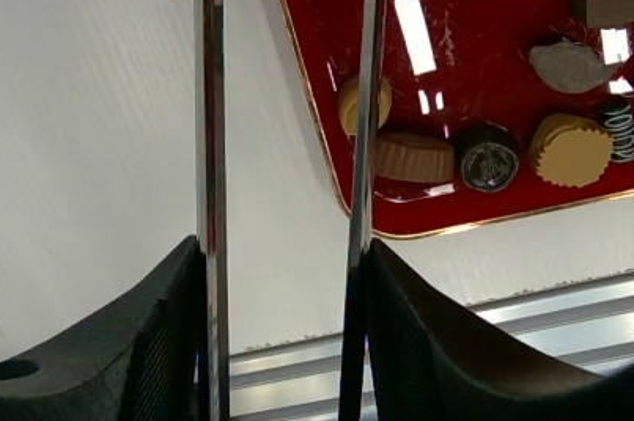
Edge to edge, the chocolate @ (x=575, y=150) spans 3.1 cm.
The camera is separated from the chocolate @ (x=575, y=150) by 24.3 cm.
